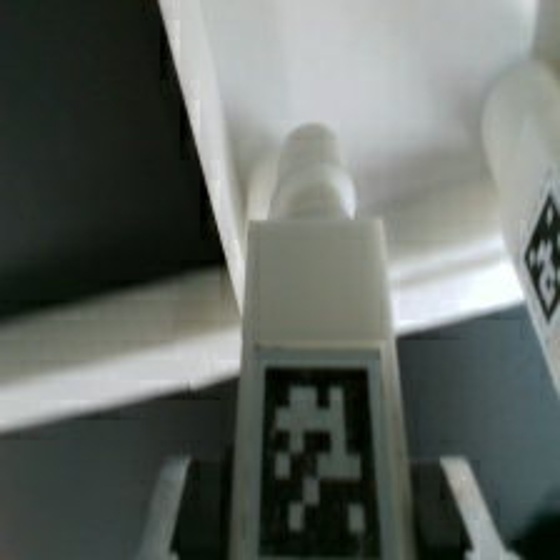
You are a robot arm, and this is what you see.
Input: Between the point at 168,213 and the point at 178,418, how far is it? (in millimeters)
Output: Approximately 115 mm.
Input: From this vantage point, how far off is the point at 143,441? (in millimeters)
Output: Approximately 304 mm.
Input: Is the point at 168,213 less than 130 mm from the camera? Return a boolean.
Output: False
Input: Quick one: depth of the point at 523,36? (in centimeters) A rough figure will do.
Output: Approximately 17 cm.
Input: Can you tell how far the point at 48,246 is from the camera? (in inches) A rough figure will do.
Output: Approximately 9 in.
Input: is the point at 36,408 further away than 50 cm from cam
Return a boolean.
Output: False
